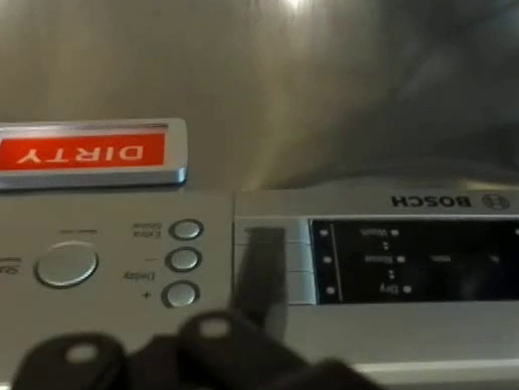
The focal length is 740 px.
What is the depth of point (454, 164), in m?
0.368
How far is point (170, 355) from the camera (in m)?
0.114
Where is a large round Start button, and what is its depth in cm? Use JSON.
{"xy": [66, 264], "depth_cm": 26.6}
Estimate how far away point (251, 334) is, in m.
0.114
